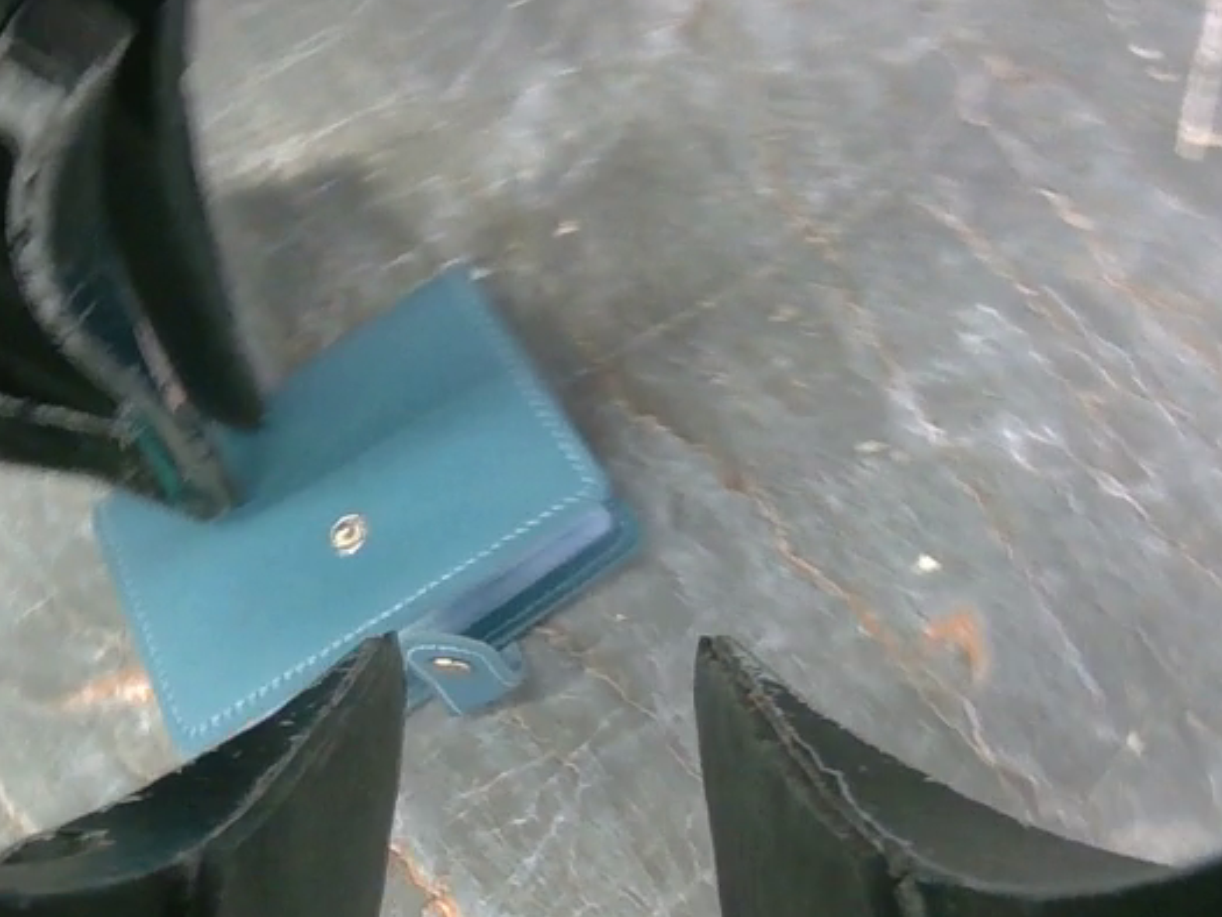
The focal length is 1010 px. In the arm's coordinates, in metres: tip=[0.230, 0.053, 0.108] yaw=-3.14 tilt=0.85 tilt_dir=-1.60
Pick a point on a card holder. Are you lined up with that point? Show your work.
Card holder: at (429, 527)
Spot straight below the gripper: (536, 597)
Offset right in the image ≈ -0.023 m
Offset up in the image ≈ 0.017 m
Image right, in the arm's axes = (cos(yaw), sin(yaw)) = (cos(-3.14), sin(-3.14)) = (-1.000, -0.002)
Image up, in the arm's axes = (-sin(yaw), cos(yaw)) = (0.002, -1.000)
Move = offset right × image right + offset up × image up = -0.023 × (-1.000, -0.002) + 0.017 × (0.002, -1.000) = (0.023, -0.017) m
New position = tip + move = (0.230, 0.053) + (0.023, -0.017) = (0.253, 0.036) m
Length of the move = √(0.023² + (-0.017)²) = 0.029 m
Lined up (within 0.02 m)? 0.029 ≥ 0.02, so no
